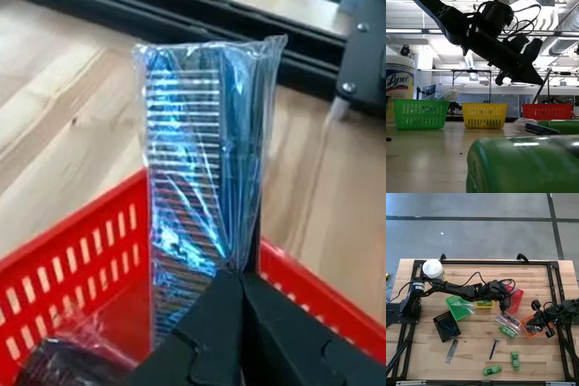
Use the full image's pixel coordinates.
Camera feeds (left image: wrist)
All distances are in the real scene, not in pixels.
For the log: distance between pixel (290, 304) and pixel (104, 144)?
Just about 8.1 inches.
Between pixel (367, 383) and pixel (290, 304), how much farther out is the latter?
by 1.0 inches
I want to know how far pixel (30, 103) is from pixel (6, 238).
Around 4.0 inches, point to point.
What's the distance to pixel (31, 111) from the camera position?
About 11.1 inches.
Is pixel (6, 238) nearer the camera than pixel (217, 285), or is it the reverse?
Pixel (217, 285), I think.
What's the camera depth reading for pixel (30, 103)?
About 11.3 inches from the camera.
